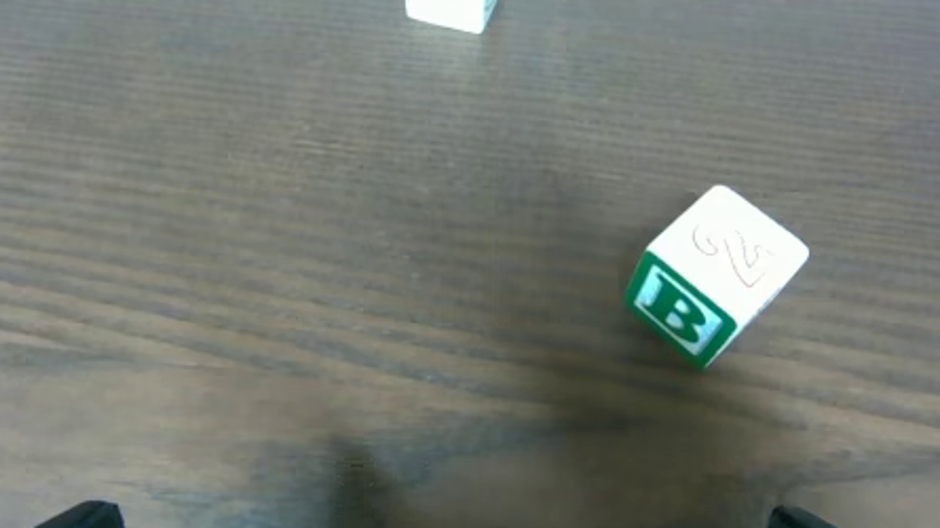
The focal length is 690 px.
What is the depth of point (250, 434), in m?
0.184
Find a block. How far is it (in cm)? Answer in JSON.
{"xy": [719, 265], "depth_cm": 17.1}
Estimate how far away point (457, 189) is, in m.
0.219
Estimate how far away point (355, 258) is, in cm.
20.8
